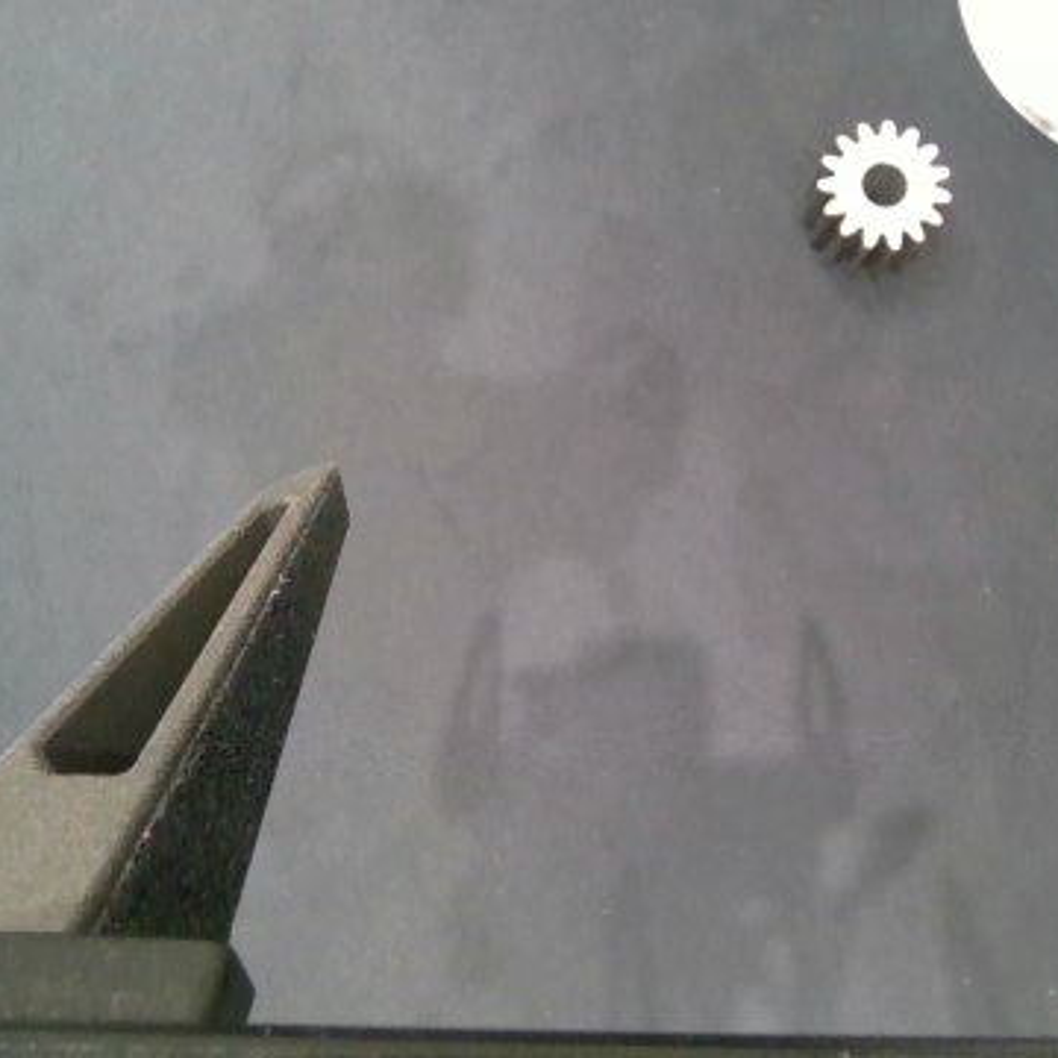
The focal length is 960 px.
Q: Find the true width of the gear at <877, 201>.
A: 1.5in
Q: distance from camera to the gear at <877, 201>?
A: 12.2in
